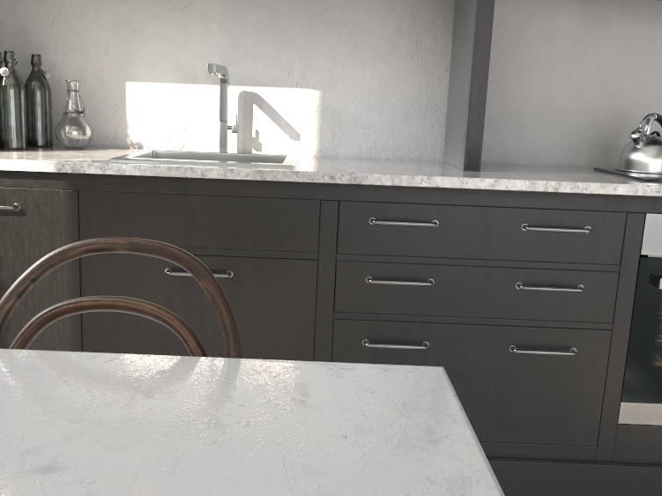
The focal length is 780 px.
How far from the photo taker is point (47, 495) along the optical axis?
0.68 metres

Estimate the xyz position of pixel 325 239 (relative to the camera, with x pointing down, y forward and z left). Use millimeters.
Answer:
(-24, 2193, 15)

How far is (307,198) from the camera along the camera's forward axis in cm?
217

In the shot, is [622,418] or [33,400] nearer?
[33,400]

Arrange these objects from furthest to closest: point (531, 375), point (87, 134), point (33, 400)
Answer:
point (87, 134) → point (531, 375) → point (33, 400)

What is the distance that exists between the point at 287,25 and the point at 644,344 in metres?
1.53

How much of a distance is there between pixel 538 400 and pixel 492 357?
192 mm

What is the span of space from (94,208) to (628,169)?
5.38ft

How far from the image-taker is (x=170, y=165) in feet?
7.02

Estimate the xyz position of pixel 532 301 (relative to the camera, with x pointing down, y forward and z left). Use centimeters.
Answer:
(15, 223, -57)

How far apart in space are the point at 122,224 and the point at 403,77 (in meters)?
1.12

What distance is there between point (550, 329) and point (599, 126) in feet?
2.88

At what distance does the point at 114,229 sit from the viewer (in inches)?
85.8

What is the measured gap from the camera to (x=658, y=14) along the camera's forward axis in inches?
106

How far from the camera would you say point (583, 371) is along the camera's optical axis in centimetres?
227

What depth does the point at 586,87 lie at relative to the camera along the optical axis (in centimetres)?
273

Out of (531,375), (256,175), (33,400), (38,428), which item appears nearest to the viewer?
(38,428)

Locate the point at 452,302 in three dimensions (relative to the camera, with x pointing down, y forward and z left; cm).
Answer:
(16, 223, -35)

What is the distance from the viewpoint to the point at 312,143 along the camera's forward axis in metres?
2.75

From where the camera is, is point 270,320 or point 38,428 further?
point 270,320

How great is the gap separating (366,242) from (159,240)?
58 cm

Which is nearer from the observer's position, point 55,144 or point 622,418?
point 622,418

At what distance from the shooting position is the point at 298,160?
2501 mm
